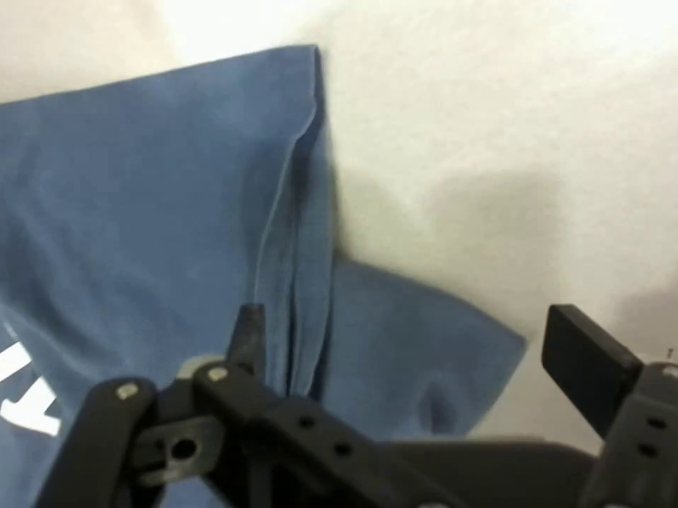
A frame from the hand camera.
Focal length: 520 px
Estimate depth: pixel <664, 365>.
4.8 inches.
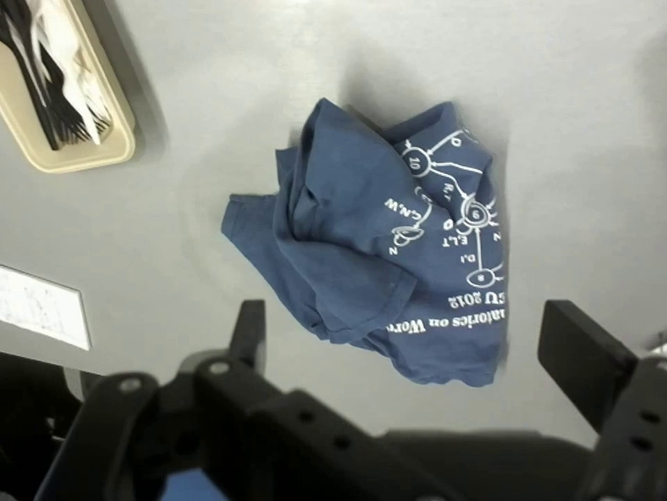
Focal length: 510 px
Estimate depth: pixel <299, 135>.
19.9 inches.
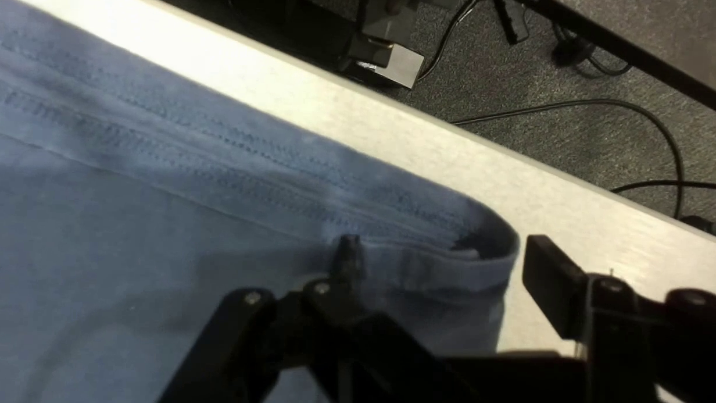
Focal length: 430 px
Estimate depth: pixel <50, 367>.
6.5 inches.
